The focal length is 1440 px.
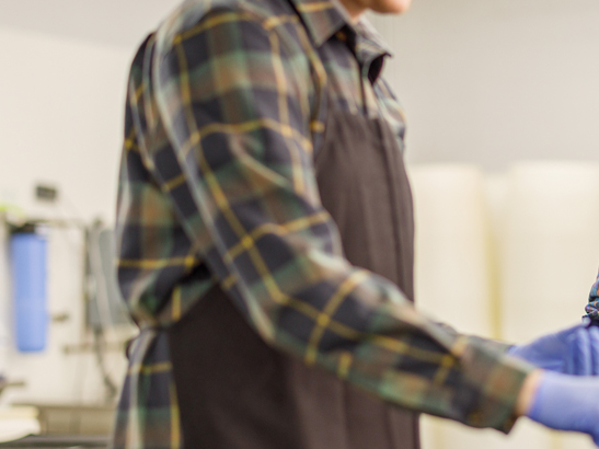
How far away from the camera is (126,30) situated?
254 inches

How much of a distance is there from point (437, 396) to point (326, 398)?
0.27m

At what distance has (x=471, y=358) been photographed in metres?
1.29

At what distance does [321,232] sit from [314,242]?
0.06 feet

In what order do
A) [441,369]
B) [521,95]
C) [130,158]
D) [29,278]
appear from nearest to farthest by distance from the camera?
[441,369] → [130,158] → [29,278] → [521,95]

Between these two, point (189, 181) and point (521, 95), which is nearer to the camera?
point (189, 181)

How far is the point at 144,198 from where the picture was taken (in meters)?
1.55

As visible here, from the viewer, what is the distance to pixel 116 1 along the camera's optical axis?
6.40 meters

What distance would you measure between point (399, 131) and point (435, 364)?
544mm

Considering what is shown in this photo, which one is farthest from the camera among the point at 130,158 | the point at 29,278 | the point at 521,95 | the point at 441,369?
the point at 521,95

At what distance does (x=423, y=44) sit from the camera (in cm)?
774

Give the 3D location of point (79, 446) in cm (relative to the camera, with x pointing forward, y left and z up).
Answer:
(422, 62, -63)

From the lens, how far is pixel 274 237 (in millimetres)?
1349

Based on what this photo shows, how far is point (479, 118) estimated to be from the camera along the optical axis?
7.61 meters

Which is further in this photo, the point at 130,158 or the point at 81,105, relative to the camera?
the point at 81,105

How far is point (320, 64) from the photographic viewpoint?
1.58 m

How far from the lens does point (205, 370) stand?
152cm

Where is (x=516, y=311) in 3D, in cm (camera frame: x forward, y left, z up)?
(616, -93, -38)

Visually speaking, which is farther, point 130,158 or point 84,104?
point 84,104

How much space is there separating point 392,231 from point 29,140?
4.40 metres

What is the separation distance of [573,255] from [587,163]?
3.43 ft

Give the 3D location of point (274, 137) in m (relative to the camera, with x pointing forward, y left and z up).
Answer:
(1.41, 0.02, 0.08)

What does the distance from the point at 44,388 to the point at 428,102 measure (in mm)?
2815
